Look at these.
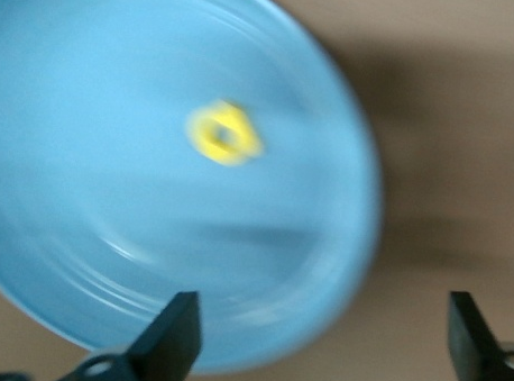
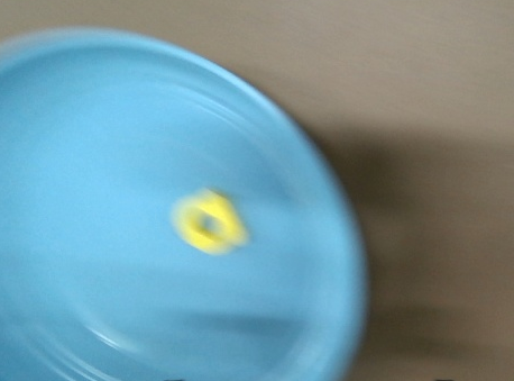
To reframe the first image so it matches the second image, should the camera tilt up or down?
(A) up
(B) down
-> (A)
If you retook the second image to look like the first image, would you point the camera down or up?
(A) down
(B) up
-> (A)
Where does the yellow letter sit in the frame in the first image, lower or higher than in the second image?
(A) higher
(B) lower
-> (A)
